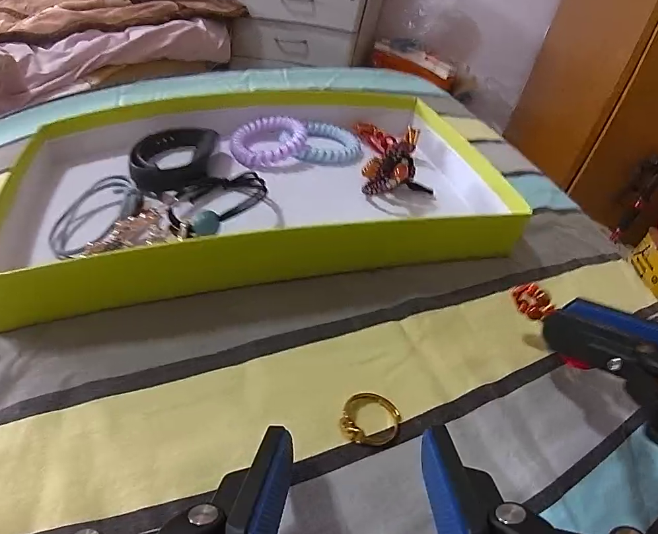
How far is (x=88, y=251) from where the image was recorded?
16.7 centimetres

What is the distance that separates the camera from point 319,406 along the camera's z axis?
14.3 cm

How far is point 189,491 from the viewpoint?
11.3cm

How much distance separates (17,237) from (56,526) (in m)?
0.151

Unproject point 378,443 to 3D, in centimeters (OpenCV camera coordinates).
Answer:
(1.8, 6.3, 13.5)

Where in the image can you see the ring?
(370, 428)

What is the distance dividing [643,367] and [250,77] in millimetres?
380

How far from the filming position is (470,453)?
0.444 feet

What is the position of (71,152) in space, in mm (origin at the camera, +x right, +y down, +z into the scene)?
(-177, -86, 232)

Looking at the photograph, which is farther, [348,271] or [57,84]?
[57,84]

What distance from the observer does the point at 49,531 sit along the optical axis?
0.295 feet

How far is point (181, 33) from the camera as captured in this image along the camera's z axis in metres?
0.855

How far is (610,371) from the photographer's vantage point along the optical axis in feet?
0.405

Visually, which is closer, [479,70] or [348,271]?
[348,271]

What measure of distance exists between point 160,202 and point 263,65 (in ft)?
3.719

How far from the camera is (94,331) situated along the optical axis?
149mm

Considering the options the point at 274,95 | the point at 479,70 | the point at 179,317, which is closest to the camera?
the point at 179,317

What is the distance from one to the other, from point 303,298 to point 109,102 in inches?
10.78
